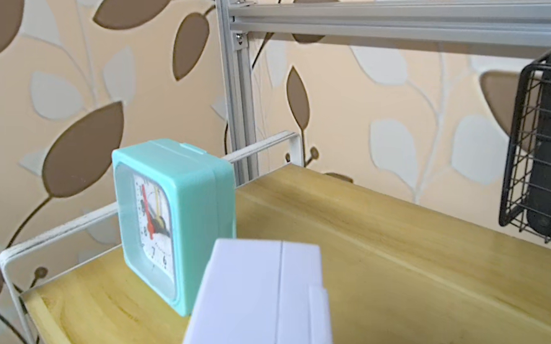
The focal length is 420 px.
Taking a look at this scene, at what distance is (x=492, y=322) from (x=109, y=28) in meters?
0.537

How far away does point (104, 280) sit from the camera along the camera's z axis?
20.8 cm

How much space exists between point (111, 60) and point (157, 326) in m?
0.464

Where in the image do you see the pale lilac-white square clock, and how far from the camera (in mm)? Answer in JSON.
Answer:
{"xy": [260, 332], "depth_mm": 89}

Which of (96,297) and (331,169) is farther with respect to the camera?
(331,169)

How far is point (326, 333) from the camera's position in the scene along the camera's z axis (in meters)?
0.091

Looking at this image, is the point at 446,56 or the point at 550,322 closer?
the point at 550,322

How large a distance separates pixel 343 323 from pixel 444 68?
1.076 ft

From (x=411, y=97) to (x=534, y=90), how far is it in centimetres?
24.9

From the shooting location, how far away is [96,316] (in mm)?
186

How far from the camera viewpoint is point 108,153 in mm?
581

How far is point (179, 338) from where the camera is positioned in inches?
6.74

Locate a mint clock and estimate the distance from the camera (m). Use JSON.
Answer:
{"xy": [174, 217], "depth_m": 0.163}

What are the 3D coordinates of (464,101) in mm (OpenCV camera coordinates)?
(179, -63, 425)

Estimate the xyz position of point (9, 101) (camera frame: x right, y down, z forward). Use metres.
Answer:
(-0.329, -0.082, 0.482)

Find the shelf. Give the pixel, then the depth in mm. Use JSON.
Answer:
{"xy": [464, 332], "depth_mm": 169}

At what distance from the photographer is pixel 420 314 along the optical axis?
179mm

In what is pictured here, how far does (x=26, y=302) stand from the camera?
7.77 inches

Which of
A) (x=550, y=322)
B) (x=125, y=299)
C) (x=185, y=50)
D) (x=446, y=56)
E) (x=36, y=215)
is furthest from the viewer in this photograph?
(x=185, y=50)

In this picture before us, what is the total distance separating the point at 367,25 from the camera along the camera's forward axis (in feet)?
1.503
